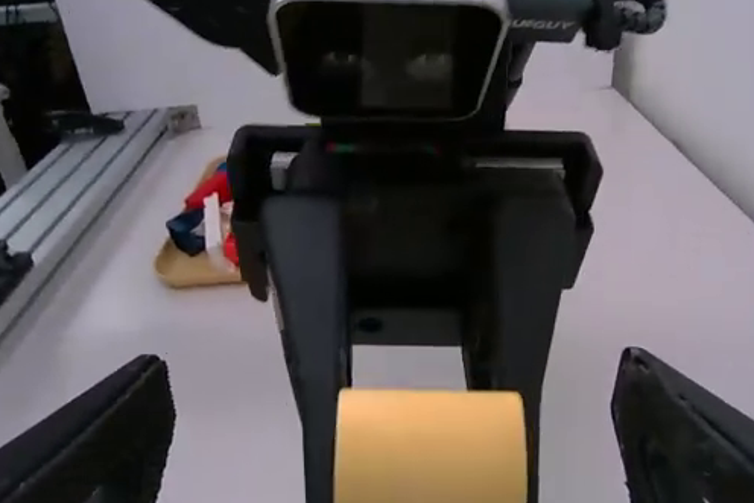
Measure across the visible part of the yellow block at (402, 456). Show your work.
True span ≈ 3.1 cm
Endpoints: (336, 456), (525, 456)
Span in pixels = 525 - 336 = 189 px
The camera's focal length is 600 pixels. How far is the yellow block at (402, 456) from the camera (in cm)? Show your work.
Distance = focal length * true span / span in pixels = 600 * 3.1 / 189 = 9.8 cm
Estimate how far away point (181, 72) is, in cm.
90.2
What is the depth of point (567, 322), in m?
0.464
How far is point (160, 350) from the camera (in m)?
0.482
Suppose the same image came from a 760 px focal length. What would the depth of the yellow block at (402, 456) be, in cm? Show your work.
Distance = focal length * true span / span in pixels = 760 * 3.1 / 189 = 12.5 cm
